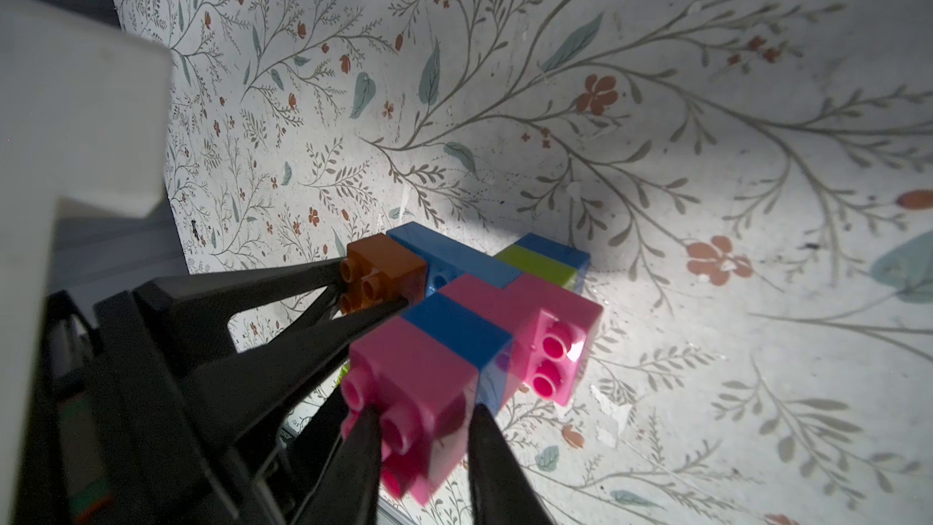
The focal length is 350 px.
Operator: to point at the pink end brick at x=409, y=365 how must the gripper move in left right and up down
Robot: left 0.6 centimeters, up 1.5 centimeters
